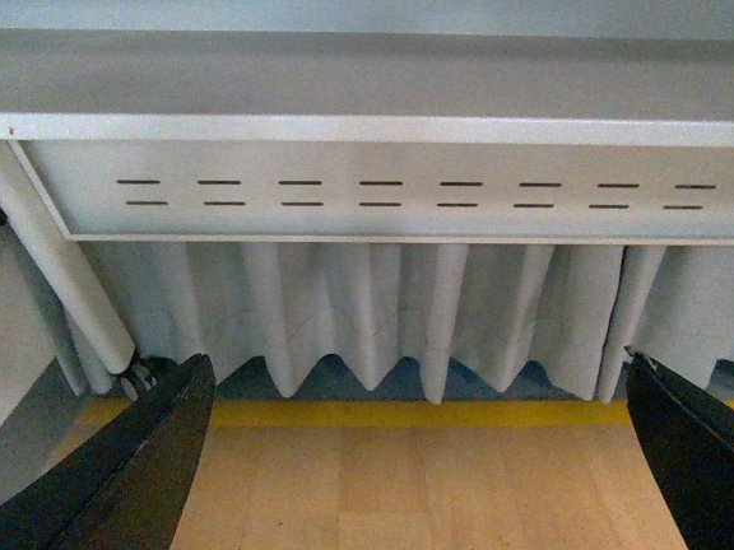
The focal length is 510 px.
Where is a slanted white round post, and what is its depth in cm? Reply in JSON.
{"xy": [64, 270], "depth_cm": 58.8}
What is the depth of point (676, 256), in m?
0.71
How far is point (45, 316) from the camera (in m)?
0.75
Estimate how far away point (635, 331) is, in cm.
75.1
